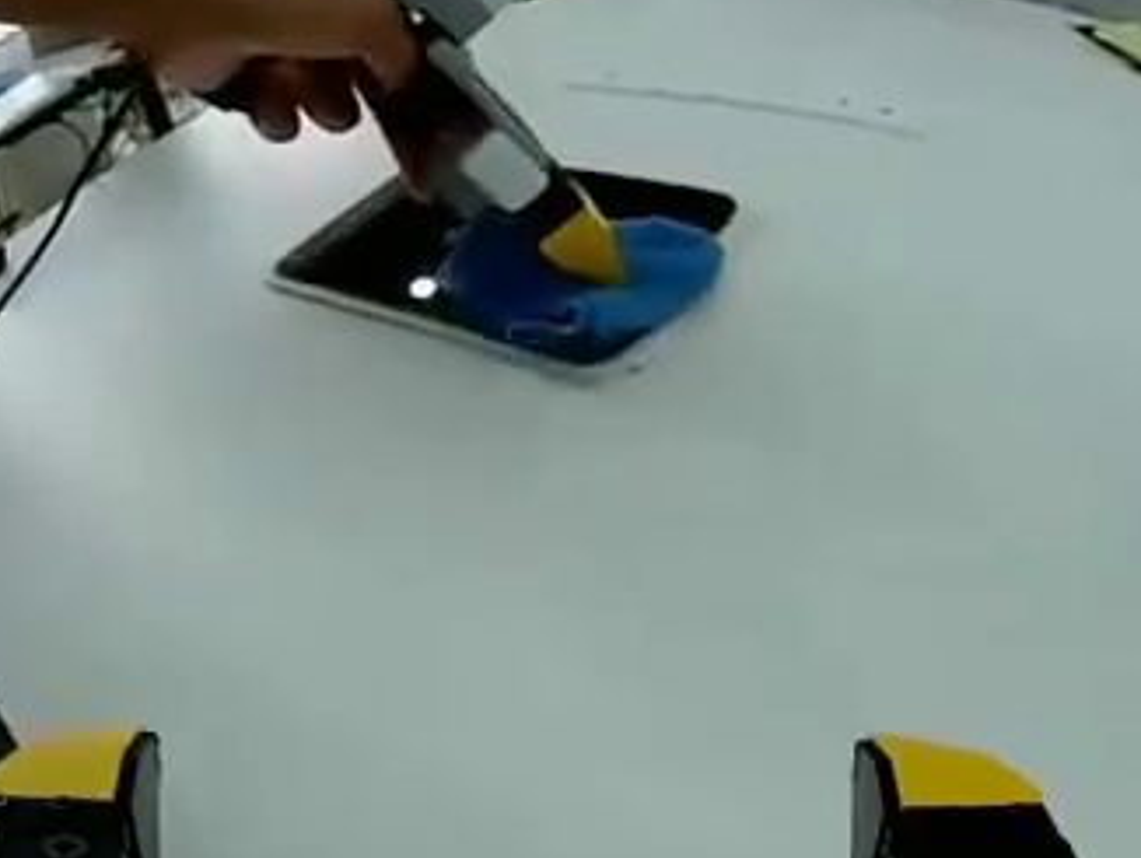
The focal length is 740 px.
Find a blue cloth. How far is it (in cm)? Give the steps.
Pixel: (509, 292)
Edges: (442, 286), (705, 292)
Span in pixels = √((705 − 442)² + (292 − 286)²) = 263 px
Physical span ≈ 11.4 cm
Depth = focal length × physical span / span in pixels = 740 × 11.4 / 263 = 32.1 cm
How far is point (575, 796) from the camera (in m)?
0.176
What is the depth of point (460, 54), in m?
0.238
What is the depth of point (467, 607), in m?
0.230
